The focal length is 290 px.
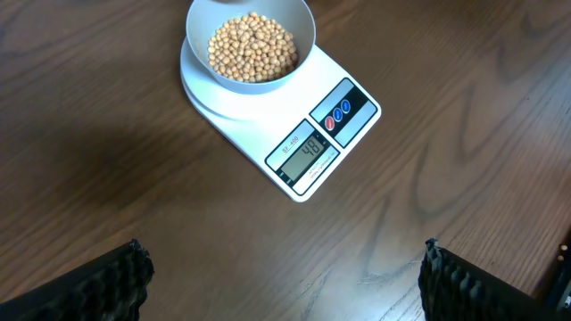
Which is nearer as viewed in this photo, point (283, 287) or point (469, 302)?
point (469, 302)

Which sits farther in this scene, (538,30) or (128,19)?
(538,30)

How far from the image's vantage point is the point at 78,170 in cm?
30.1

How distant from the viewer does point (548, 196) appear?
359 millimetres

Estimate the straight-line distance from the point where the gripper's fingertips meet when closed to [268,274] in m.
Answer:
0.220

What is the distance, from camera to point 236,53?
0.973ft

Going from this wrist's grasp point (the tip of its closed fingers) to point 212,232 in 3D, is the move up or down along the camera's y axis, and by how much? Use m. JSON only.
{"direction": "down", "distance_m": 0.041}

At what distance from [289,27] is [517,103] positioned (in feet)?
1.072

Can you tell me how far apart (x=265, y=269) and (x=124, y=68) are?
0.915ft

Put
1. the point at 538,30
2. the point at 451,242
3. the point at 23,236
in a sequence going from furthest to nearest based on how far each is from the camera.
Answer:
the point at 538,30
the point at 451,242
the point at 23,236

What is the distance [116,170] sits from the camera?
30.6 cm

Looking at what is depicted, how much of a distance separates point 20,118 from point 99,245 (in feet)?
0.542

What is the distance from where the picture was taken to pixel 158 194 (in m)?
0.305

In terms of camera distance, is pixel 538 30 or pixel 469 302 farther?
pixel 538 30

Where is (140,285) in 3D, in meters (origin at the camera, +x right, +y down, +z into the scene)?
(-0.049, 0.042, 0.095)

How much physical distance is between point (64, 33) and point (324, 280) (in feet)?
1.341

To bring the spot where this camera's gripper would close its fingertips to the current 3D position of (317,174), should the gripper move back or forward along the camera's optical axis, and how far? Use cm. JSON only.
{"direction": "forward", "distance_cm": 21.8}

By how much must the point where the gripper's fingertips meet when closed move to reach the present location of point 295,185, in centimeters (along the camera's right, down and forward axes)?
(1.0, -0.7, 21.1)

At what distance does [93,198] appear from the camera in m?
0.296

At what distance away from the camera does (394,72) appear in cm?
37.7

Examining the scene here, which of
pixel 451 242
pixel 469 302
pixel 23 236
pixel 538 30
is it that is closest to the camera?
pixel 469 302

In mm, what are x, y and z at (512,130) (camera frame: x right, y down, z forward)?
(296, -39, 377)

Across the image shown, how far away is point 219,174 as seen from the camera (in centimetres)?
31.7

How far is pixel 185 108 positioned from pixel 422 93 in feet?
0.973

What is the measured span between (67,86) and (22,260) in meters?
0.186

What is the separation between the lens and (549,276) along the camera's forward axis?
1.096 feet

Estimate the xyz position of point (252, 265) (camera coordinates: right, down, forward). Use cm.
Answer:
(-3.6, 10.8, 29.8)
